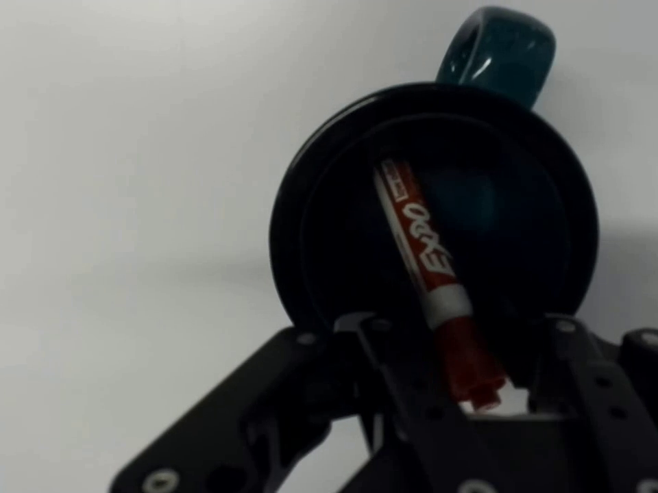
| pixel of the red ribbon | Red ribbon not visible |
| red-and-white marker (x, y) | 421,233 |
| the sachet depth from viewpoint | Not in frame |
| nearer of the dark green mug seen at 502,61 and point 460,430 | Point 460,430 |
